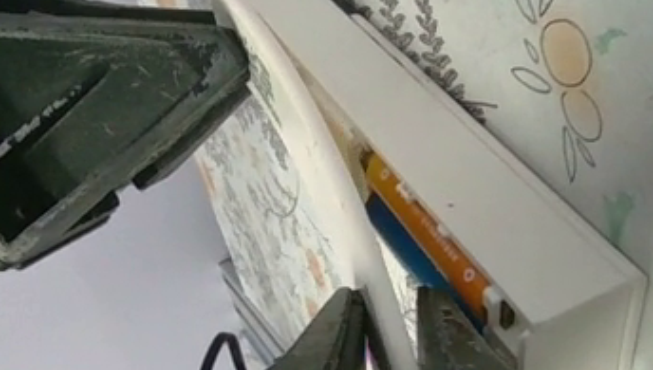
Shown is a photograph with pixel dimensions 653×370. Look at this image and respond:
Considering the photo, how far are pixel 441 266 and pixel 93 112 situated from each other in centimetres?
11.9

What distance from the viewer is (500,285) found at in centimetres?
12.5

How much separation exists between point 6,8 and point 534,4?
197 mm

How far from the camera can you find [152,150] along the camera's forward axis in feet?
0.73

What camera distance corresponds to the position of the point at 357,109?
0.542 feet

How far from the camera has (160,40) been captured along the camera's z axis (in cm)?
21.4

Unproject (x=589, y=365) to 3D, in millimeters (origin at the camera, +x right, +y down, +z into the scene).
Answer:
(44, 30, 132)

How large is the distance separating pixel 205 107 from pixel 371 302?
0.311 ft

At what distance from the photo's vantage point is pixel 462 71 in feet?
0.52

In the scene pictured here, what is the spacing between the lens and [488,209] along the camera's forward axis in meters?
0.14

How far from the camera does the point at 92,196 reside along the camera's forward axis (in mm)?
227

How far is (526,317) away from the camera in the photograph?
0.12 m

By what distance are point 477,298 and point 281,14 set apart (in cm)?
9.5

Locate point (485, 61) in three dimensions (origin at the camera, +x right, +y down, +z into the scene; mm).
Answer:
(29, -23, 150)

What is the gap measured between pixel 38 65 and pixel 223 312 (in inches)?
22.48

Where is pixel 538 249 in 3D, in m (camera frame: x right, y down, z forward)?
(0.034, 0.010, 0.130)

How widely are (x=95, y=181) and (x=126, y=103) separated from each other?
23 millimetres

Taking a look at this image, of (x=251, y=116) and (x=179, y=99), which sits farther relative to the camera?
(x=251, y=116)

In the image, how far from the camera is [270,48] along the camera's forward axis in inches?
7.46
